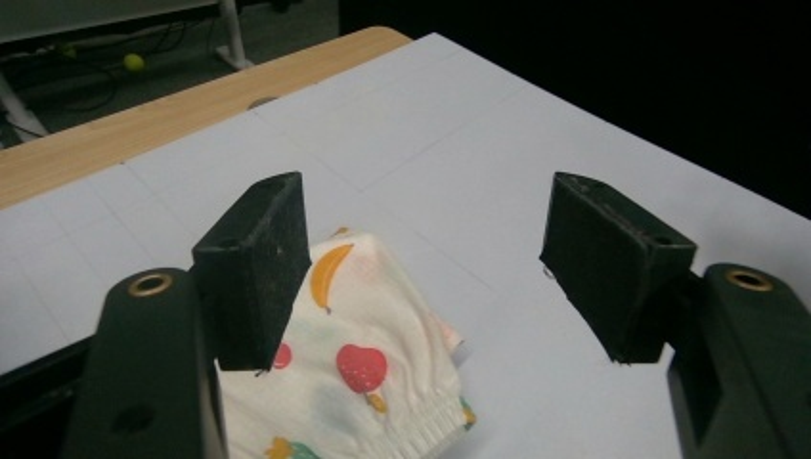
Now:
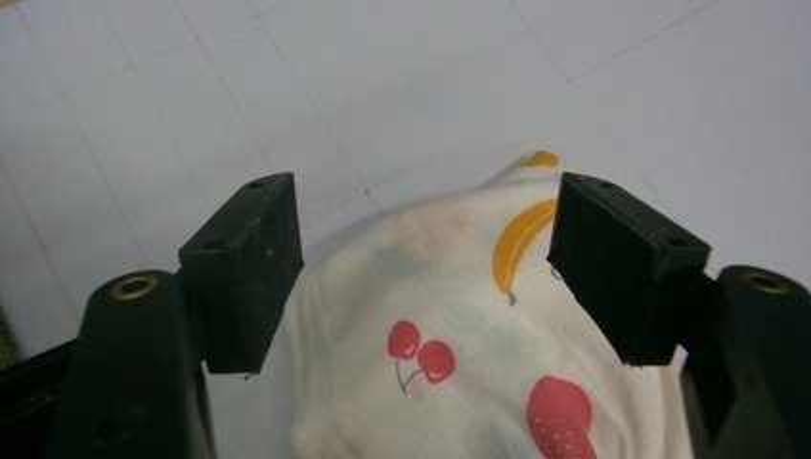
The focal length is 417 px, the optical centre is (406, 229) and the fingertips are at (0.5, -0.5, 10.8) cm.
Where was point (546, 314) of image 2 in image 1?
[352, 314]
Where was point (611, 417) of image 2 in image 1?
[397, 359]
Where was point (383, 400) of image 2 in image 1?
[247, 384]
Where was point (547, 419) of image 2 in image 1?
[349, 364]
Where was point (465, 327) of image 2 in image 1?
[296, 331]
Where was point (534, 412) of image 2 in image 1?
[340, 362]
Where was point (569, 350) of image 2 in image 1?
[368, 330]
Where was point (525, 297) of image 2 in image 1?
[337, 308]
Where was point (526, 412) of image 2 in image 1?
[336, 364]
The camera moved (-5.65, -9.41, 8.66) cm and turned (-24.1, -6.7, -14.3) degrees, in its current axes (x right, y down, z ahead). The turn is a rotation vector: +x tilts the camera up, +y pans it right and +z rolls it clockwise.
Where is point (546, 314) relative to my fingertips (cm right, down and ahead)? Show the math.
Same point in image 1: (352, 314)
Lens distortion: small
With the camera's turn undone = (352, 314) rotated by (24.1, 6.7, 14.3) degrees = (404, 128)
Parallax in y = 128 - 314 = -186 px
Pixels from centre = 128 - 229 = -101 px
Depth = (focal length * move down - pixels from centre * move ahead) / parallax = (417 * (-9.41) - (-101) * 8.66) / (-186) = (-3923.97 - (-874.66)) / (-186) = -3049.31 / (-186) = 16.4 cm
Right of the camera = (x - centre x) * depth / focal length = (546 - 406) * 16.4 / 417 = 5.5 cm
Down from the camera = (y - centre y) * depth / focal length = (314 - 229) * 16.4 / 417 = 3.3 cm
Offset = (right, down, depth) - fingertips = (5.5, 3.3, 16.4) - (0.5, -0.5, 10.8) = (5.0, 3.8, 5.6) cm
Is that point where the fingertips would close? no
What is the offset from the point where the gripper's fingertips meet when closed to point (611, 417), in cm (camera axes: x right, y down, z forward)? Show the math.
Same point in image 1: (397, 359)
Lens distortion: small
With the camera's turn undone = (397, 359) rotated by (24.1, 6.7, 14.3) degrees = (436, 181)
Parallax in y = 181 - 417 = -236 px
Pixels from centre = 181 - 229 = -48 px
Depth = (focal length * move down - pixels from centre * move ahead) / parallax = (417 * (-9.41) - (-48) * 8.66) / (-236) = (-3923.97 - (-415.68)) / (-236) = -3508.29 / (-236) = 14.9 cm
Right of the camera = (x - centre x) * depth / focal length = (611 - 406) * 14.9 / 417 = 7.3 cm
Down from the camera = (y - centre y) * depth / focal length = (417 - 229) * 14.9 / 417 = 6.7 cm
Offset = (right, down, depth) - fingertips = (7.3, 6.7, 14.9) - (0.5, -0.5, 10.8) = (6.8, 7.2, 4.1) cm
Is that point where the fingertips would close? no
